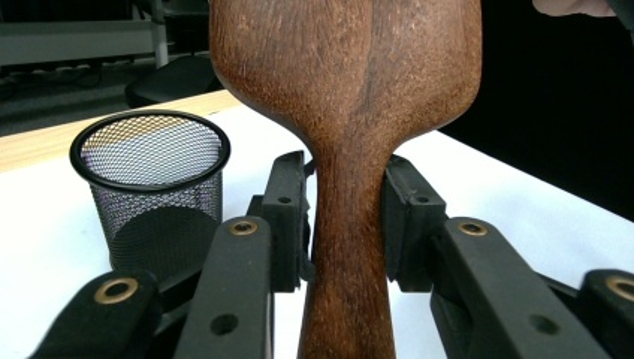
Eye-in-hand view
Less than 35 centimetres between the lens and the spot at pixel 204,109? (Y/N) N
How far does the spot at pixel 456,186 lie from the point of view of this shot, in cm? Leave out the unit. 41.1
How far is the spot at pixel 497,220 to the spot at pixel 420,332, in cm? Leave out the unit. 19.4
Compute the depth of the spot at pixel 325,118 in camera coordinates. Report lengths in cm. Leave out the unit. 8.2
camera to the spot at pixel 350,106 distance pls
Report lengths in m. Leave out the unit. 0.081
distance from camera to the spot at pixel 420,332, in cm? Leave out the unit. 24.2
